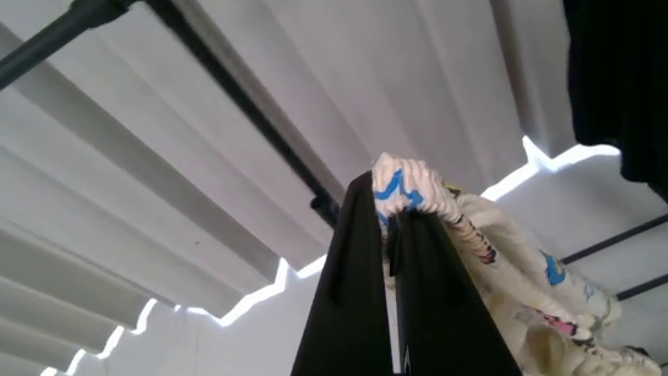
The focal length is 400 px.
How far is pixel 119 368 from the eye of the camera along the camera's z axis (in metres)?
1.612

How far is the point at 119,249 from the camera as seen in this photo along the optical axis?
125.6 cm

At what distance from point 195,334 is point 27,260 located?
62.7cm

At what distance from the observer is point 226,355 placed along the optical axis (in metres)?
1.416

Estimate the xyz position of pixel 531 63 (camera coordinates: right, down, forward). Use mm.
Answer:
(526, -332, 1039)

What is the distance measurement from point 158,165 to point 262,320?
26.42 inches

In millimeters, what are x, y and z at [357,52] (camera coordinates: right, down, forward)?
(59, -330, 970)

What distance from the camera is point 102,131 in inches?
38.83

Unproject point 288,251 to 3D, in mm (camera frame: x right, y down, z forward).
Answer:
(-164, 238, 1476)

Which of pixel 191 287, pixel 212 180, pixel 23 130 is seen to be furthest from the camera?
pixel 191 287

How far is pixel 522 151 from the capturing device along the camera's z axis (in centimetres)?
130.4

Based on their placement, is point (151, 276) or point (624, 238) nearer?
point (624, 238)

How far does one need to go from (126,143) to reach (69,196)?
0.224 metres

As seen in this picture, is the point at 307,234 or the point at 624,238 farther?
the point at 307,234

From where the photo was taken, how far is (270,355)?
1.336 m

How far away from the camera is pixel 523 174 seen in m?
1.267

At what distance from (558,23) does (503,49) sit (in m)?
0.139

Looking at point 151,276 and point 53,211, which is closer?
point 53,211

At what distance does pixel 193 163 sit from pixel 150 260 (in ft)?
1.424

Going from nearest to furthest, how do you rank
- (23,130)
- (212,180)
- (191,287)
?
(23,130), (212,180), (191,287)

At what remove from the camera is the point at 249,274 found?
4.913 ft

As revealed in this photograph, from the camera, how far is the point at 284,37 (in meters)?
0.919

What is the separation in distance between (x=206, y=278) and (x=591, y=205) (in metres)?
1.293
